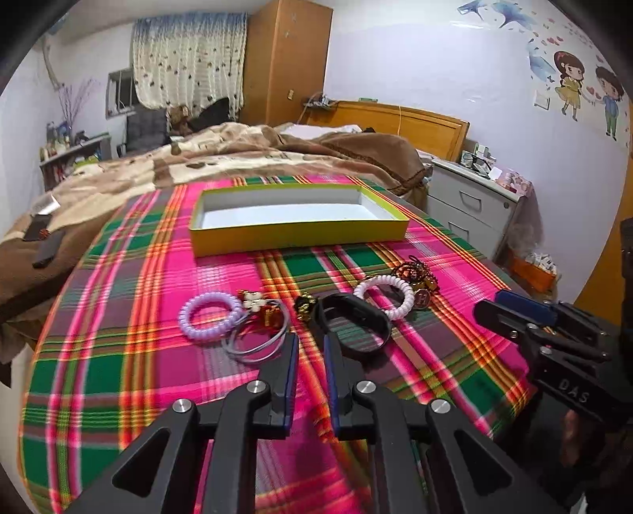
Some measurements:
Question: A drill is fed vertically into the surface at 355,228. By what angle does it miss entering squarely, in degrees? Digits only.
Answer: 88

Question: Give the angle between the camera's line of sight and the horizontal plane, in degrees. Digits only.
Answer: 32

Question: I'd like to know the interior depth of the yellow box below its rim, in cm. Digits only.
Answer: 3.1

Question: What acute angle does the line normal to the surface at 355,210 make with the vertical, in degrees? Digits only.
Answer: 1

